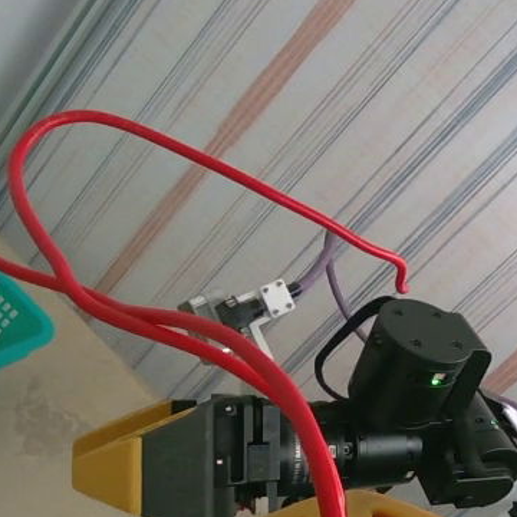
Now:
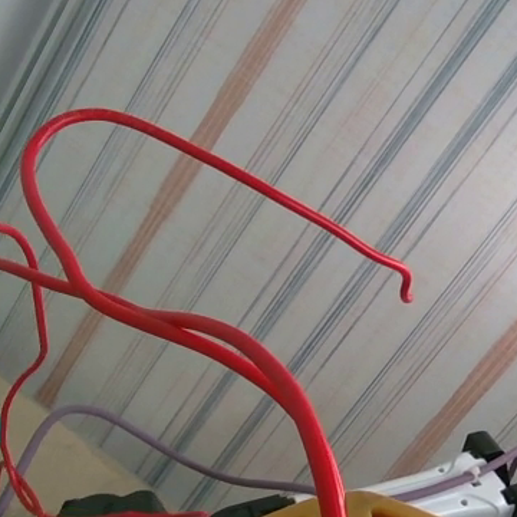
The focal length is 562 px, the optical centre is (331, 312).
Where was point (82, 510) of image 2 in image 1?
moved
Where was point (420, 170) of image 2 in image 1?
[504, 126]
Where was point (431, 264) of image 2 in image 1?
[500, 227]
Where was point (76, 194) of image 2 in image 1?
[144, 107]
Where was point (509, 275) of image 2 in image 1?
out of view
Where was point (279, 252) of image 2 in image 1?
[344, 193]
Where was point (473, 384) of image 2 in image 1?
out of view
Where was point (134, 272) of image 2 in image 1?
[192, 195]
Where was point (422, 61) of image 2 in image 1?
out of view
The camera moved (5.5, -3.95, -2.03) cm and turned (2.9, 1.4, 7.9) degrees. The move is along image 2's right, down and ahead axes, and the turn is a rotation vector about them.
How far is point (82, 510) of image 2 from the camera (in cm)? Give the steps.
In image 1: it moved, so can't triangulate
Estimated depth ≈ 34.2 cm
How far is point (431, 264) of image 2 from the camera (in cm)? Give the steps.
In image 1: (500, 227)
Lens distortion: small
With the camera's turn undone = (500, 227) rotated by (-2.9, -1.4, -7.9) degrees = (473, 235)
Parallax in x = 473 − 431 = 42 px
Pixels from centre = 473 − 331 = 142 px
Depth = (focal length × move right − pixels from centre × move ahead) / parallax = (562 × 5.5 − 142 × (-2.03)) / 42 = (3091 − (-288.26)) / 42 = 3379.26 / 42 = 80.5 cm
